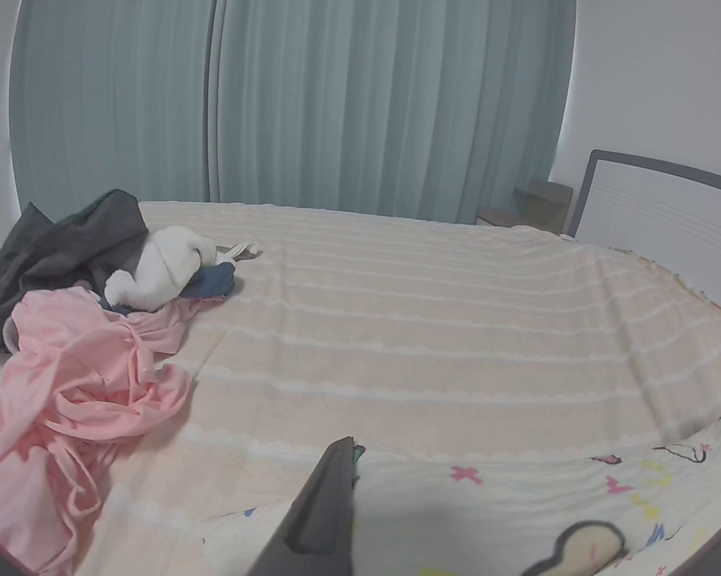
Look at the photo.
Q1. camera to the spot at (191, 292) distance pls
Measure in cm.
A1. 35.0cm

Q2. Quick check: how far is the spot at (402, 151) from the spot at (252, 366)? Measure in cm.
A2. 123.6cm

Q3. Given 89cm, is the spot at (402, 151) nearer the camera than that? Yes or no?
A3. no

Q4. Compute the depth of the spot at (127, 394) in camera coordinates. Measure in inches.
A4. 7.5in

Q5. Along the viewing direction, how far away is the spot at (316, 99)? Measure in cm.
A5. 110.3cm

